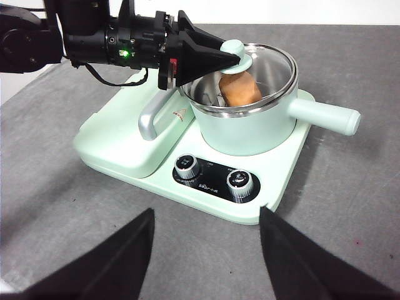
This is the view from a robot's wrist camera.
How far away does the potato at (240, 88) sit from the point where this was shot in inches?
15.1
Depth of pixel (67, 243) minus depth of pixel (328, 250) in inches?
3.7
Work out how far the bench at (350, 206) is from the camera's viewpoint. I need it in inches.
14.9
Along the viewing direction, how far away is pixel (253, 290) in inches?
13.4
